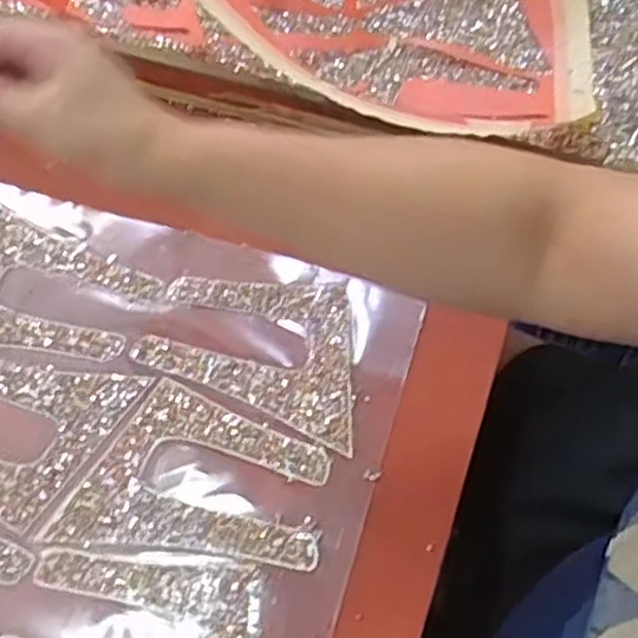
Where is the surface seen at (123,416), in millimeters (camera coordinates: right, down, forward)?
(-127, 62, 516)

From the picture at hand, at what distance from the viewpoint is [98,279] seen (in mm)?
565

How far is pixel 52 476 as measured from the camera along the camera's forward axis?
499 millimetres

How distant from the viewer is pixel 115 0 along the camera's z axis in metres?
0.697

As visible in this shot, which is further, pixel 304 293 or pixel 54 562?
pixel 304 293

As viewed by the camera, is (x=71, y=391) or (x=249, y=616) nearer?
(x=249, y=616)

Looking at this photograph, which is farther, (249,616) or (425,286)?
(249,616)

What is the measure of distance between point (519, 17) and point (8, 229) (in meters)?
0.448

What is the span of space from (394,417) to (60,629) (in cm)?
23.0

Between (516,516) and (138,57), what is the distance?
454mm

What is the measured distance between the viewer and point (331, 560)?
47.2cm

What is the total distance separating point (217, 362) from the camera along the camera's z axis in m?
0.532

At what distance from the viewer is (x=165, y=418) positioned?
514 mm

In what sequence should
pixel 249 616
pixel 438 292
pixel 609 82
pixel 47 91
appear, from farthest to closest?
pixel 609 82
pixel 249 616
pixel 438 292
pixel 47 91

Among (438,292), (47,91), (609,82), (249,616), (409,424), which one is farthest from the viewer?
(609,82)

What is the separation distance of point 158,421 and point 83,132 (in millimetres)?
204

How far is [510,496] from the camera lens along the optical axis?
57.9cm

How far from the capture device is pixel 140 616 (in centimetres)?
46.3

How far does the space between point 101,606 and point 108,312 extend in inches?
7.56

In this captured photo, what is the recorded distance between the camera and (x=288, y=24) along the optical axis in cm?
67.5

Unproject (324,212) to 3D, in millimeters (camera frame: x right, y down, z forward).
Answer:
(3, -56, 403)

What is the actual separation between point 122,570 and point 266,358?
0.158 m

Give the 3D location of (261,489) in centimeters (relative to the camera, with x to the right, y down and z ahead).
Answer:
(-3.5, 10.3, 49.3)
